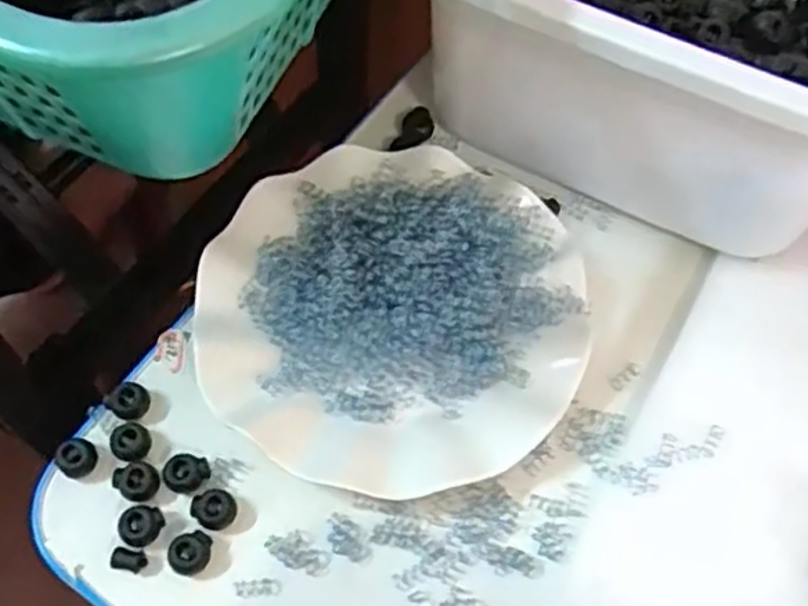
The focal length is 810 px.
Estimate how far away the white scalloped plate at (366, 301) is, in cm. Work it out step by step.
Edge pixels: (192, 321), (590, 321)
Real size ≈ 19.2 cm
Apparent size = 590 − 192 = 398 px
Depth = focal length × real size / apparent size = 810 × 19.2 / 398 = 39.1 cm
